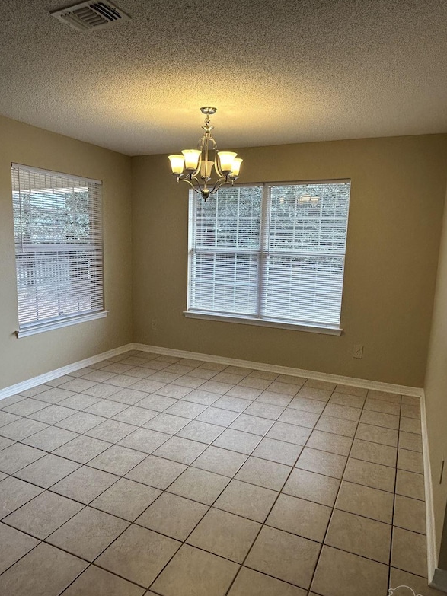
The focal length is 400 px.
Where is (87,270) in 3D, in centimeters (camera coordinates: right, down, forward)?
(-148, -29, 436)

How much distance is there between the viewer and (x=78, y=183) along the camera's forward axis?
163 inches

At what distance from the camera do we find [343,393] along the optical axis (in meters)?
3.85

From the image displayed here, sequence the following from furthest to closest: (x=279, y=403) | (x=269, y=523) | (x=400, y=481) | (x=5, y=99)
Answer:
1. (x=279, y=403)
2. (x=5, y=99)
3. (x=400, y=481)
4. (x=269, y=523)

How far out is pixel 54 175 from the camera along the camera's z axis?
12.6 ft

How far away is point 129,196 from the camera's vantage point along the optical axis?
4877 millimetres

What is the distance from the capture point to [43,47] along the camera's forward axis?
208cm

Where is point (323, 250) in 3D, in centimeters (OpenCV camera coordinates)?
(100, -47, 409)

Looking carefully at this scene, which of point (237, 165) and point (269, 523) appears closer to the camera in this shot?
point (269, 523)

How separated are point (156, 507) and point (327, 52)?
2.52 meters

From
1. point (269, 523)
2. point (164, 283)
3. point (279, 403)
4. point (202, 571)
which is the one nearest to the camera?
point (202, 571)

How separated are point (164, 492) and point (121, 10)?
238cm

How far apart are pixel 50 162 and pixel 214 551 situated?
11.5 feet

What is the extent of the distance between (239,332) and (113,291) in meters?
1.57

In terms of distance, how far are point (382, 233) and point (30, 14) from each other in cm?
314

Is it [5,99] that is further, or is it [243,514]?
[5,99]

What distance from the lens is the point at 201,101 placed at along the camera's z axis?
2834 mm

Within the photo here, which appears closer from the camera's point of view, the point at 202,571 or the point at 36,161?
the point at 202,571

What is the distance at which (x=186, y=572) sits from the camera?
5.65 feet

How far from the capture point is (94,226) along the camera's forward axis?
14.4 feet

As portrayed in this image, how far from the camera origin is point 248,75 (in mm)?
2377

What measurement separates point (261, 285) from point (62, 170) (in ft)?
7.57

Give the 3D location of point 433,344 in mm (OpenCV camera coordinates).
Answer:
(1648, 366, 3197)
